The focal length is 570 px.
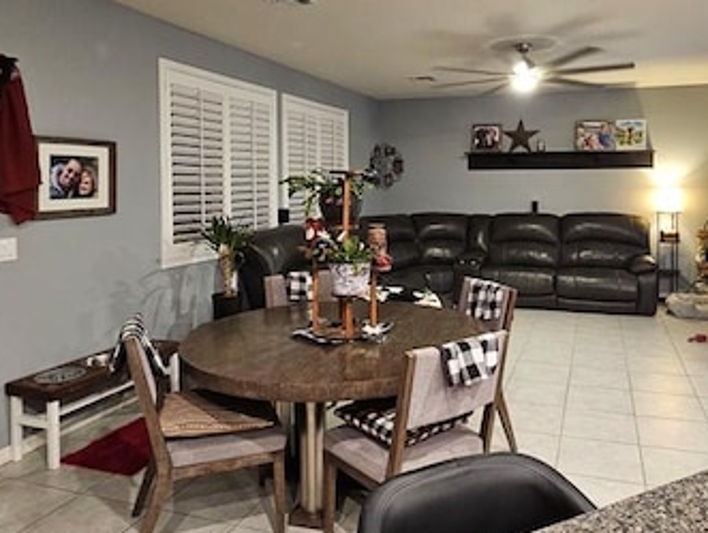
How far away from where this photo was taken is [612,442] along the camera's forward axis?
3.25 m

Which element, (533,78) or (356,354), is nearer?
(356,354)

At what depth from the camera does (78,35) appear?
12.0ft

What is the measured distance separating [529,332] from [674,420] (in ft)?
6.99

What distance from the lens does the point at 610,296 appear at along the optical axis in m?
6.10

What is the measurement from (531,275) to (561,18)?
10.9ft

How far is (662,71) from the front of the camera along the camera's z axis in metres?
5.56

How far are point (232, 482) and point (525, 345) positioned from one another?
296 centimetres

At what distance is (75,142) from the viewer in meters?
3.70

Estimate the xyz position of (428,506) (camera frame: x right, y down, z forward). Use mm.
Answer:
(164, 475, 1227)

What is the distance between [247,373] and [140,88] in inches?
107

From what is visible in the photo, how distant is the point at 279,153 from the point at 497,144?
3.14m

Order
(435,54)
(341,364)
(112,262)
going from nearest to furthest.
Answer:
(341,364) < (112,262) < (435,54)

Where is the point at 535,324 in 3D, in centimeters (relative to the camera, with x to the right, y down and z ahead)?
(192, 58, 588)

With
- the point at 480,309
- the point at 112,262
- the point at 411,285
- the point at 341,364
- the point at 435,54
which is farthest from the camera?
the point at 411,285

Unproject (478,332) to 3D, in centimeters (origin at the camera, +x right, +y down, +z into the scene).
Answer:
(64, 31, 285)

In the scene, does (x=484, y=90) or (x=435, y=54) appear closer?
(x=435, y=54)

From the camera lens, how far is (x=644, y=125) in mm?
6639

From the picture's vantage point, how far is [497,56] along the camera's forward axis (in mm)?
5014

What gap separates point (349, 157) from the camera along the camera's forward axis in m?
7.43

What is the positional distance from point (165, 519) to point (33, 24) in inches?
108

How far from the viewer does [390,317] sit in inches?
125

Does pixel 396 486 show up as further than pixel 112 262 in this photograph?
No
